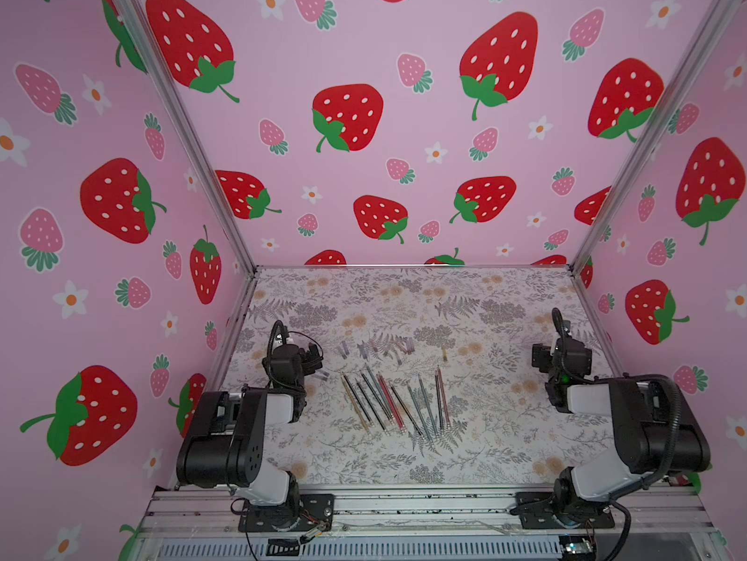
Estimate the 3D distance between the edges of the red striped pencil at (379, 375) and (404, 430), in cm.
16.2
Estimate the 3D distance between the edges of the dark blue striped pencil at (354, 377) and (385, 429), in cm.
16.5
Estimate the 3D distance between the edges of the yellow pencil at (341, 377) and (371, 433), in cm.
17.4
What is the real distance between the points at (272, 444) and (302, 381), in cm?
19.9
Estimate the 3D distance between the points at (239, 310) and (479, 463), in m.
0.892
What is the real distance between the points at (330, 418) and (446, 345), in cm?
39.4
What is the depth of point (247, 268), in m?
1.242
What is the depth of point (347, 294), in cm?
116.5
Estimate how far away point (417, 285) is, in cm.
118.7
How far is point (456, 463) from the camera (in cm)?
82.3
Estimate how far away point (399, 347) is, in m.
1.026
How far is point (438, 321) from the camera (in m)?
1.097
